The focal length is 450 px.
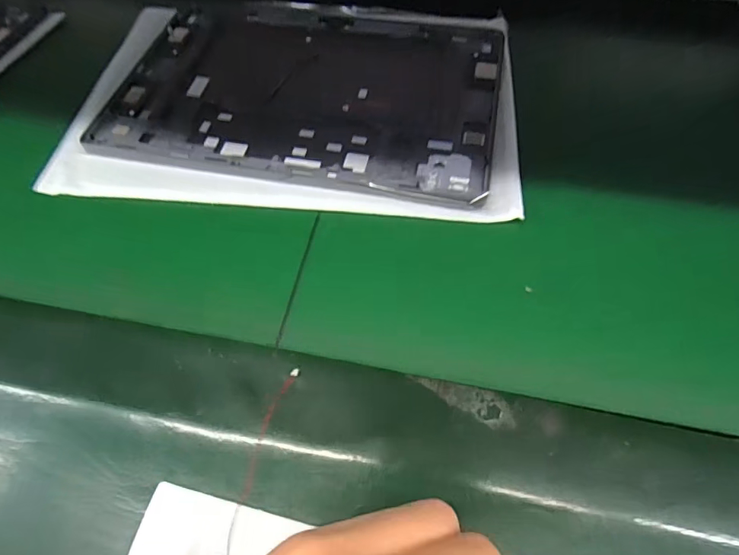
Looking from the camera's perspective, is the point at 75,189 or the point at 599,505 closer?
the point at 599,505

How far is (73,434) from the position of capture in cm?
19.5

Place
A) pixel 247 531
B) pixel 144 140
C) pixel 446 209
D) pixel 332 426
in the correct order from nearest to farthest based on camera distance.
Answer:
pixel 247 531, pixel 332 426, pixel 446 209, pixel 144 140

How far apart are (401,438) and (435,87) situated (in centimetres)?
23.1

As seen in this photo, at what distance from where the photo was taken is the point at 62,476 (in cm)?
18.8

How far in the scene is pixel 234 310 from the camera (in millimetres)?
225

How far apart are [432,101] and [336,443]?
224mm

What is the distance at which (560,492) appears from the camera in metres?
0.179

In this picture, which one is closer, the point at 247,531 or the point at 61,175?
the point at 247,531

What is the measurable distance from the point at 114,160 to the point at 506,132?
0.245 metres

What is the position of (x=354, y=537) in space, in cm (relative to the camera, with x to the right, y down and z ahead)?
(-0.4, 7.6, 13.3)

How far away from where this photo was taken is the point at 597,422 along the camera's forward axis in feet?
0.623

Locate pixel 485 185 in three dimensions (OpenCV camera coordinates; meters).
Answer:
(0.067, -0.054, 0.265)

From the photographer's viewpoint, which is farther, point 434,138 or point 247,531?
point 434,138

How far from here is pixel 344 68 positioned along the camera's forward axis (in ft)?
1.061

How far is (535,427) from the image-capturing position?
7.43 inches

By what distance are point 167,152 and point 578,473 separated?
0.918 ft

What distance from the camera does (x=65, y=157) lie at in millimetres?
284

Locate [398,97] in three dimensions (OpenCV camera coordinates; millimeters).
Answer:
(19, -121, 306)

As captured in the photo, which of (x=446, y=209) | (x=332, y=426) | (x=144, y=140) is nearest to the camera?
(x=332, y=426)

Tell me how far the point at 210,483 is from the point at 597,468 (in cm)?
15.5

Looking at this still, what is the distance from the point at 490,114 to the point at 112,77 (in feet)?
0.863

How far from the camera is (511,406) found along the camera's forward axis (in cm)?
19.3
